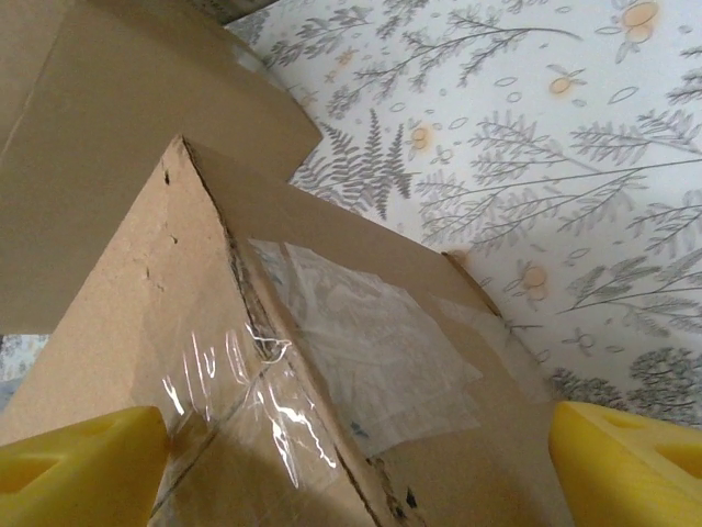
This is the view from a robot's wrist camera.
Question: Is the cardboard box seen at x=203, y=323 left or right of the robot hand?
Answer: Left

Question: in my own camera frame should I move up or down so I'm pointing straight at the cardboard box seen at x=203, y=323
Answer: Up

Question: What's the camera depth reading for the cardboard box seen at x=203, y=323 in millimetres? No need to be exact.
Answer: 87 mm

